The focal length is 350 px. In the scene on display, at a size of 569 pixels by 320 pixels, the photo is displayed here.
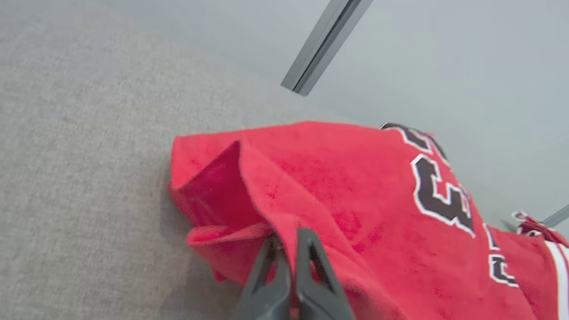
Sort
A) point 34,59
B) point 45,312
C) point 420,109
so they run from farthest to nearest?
point 420,109 > point 34,59 > point 45,312

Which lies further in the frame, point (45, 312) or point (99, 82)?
point (99, 82)

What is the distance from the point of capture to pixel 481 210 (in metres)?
0.45

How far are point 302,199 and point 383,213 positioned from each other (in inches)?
3.24

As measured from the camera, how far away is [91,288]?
136 millimetres

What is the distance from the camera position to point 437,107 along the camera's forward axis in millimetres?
807

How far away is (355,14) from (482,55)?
289 millimetres

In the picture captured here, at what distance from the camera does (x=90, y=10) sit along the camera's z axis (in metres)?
0.30

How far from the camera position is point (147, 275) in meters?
0.15

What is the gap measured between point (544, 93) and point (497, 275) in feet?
2.54

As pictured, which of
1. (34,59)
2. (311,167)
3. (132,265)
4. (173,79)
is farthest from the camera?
(173,79)

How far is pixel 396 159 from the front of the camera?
21.6cm

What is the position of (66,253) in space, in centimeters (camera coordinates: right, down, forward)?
(-8.8, 3.8, 14.1)

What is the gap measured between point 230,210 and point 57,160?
0.09m

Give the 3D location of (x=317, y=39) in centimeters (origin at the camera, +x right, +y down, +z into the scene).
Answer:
(6.1, -21.8, 68.1)

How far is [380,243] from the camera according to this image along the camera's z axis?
0.632 feet

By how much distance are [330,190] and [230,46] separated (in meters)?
0.53

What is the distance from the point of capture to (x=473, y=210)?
0.799 ft

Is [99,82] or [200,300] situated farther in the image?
[99,82]

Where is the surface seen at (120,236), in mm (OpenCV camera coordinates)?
(-74, 34, 158)

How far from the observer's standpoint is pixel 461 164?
36.55 inches

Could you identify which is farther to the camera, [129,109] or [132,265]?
[129,109]

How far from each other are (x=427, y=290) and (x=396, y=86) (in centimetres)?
63.5
